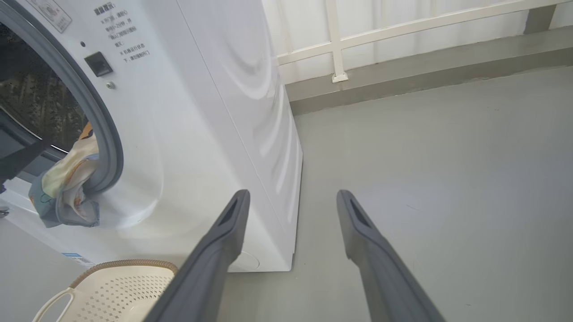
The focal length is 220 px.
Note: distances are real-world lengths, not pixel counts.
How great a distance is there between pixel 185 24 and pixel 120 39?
0.060 m

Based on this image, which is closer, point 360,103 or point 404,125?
point 404,125

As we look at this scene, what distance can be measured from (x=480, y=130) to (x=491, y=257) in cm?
39.1

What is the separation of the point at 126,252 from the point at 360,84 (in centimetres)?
90.6

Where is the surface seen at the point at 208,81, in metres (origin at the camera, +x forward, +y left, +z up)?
(0.235, 0.085, 0.086)

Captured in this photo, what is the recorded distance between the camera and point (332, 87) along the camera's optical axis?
0.890m

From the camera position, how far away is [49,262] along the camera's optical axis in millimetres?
688

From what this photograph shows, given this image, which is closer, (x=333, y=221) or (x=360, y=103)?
(x=333, y=221)

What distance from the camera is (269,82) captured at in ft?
1.483

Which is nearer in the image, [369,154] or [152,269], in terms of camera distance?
[152,269]

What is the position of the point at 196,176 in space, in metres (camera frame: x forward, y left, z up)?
(0.278, 0.114, -0.020)

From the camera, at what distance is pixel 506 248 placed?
36.0 cm

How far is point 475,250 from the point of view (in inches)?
14.77

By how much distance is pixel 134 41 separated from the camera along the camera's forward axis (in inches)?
7.12

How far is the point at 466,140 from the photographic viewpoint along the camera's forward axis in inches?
22.79

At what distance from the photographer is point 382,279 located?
61 millimetres

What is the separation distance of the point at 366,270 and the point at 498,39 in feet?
4.204

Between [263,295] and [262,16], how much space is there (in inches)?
22.65

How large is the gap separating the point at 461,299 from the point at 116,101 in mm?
554

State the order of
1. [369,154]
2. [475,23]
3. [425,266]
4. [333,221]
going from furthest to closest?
1. [475,23]
2. [369,154]
3. [333,221]
4. [425,266]

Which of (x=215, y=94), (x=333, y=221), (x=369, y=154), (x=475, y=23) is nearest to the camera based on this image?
(x=215, y=94)

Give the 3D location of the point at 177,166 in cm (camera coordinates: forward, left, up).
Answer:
(26.9, 13.5, -0.7)

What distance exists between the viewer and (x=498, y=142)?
54.1 centimetres
